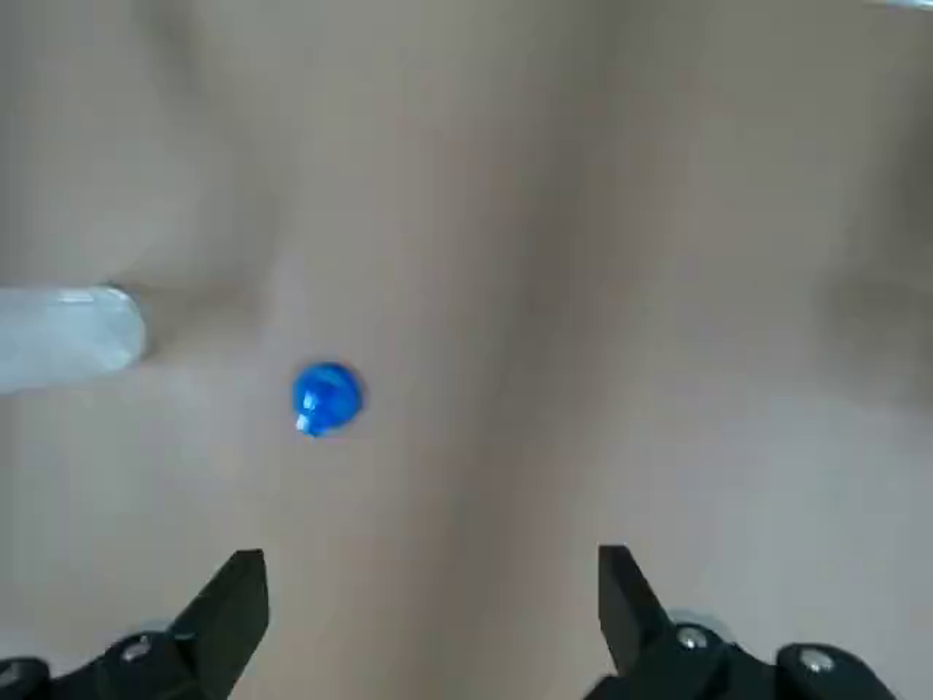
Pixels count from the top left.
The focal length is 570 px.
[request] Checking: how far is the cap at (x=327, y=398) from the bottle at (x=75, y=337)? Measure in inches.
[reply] 8.7
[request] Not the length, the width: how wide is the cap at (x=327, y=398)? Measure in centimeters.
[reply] 6.7
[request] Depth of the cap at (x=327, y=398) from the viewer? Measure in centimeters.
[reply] 53.8
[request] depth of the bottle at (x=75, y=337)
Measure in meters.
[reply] 0.484
